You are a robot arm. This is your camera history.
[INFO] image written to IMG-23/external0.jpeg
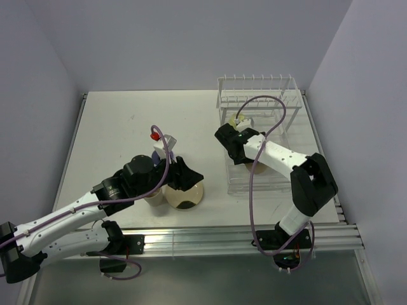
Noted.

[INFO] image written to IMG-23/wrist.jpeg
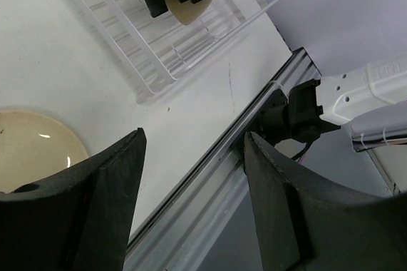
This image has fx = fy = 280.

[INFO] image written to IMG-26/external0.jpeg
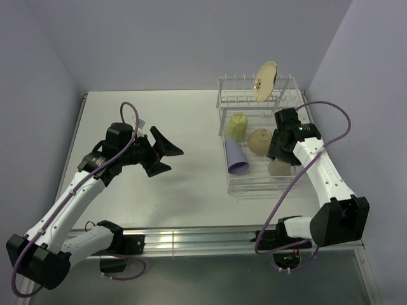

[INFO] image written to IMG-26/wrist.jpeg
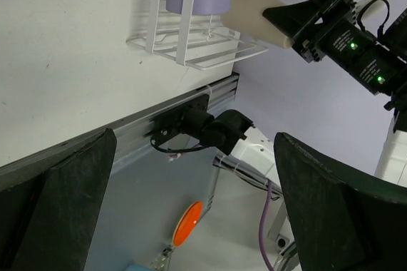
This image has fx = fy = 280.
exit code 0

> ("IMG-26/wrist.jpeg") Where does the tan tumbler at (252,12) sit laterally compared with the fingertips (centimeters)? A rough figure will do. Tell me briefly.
About 8 centimetres to the right, I think.
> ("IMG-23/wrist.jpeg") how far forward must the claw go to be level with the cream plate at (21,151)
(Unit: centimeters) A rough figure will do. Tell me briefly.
7 centimetres forward.
